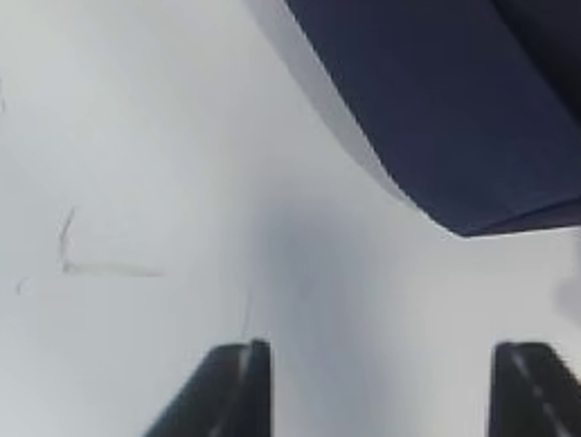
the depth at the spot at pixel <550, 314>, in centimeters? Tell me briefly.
Estimated at 44.5 cm.

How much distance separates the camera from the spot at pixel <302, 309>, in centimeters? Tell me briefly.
Approximately 42.1 cm.

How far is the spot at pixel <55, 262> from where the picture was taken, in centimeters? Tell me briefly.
About 40.0 cm from the camera.

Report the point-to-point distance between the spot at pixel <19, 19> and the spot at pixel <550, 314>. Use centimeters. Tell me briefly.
They're about 23.4 cm apart.

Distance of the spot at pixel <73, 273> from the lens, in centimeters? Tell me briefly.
Depth: 40.2 cm.

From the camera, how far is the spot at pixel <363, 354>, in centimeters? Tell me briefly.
42.7 cm, roughly.

